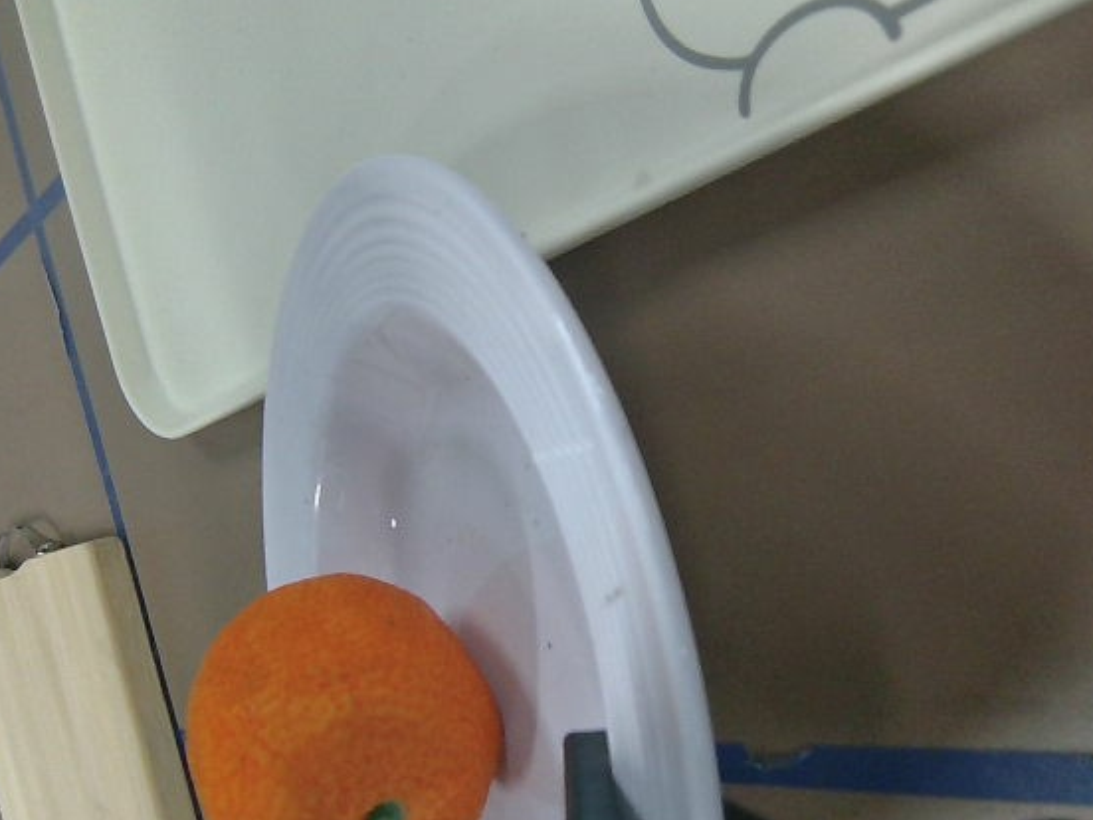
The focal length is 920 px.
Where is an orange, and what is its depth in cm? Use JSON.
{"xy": [343, 717], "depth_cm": 18.5}
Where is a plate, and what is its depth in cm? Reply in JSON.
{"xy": [448, 448], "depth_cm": 21.6}
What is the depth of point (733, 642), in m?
0.198
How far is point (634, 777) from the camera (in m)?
0.126
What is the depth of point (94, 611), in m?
0.401
